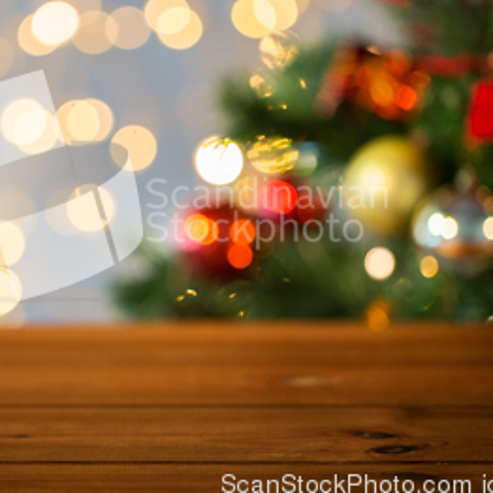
Relative to the camera, the gold christmas ornament at <386, 183> sits at a depth of 0.516m.
Of the two, point <132, 87> and the red ball ornament at <219, 241>, the farther is point <132, 87>.
distance from point <132, 87> to the red ball ornament at <219, 241> is roughly 0.339m
